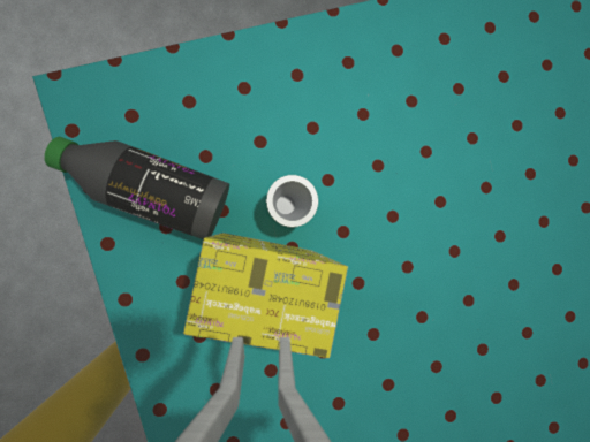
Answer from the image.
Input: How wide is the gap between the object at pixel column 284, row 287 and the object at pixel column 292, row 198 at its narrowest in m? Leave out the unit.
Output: 0.020
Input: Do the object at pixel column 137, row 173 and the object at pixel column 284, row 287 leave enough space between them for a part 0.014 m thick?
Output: no
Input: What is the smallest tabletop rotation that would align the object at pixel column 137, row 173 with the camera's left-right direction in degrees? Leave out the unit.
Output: 20
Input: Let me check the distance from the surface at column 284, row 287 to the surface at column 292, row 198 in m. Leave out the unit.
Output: 0.158
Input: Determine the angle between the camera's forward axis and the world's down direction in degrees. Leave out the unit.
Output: 7
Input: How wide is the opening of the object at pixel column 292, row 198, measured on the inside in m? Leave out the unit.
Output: 0.036
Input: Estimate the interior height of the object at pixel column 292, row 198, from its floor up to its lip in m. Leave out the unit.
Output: 0.064
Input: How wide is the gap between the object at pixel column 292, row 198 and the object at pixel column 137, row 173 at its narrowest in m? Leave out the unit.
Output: 0.040
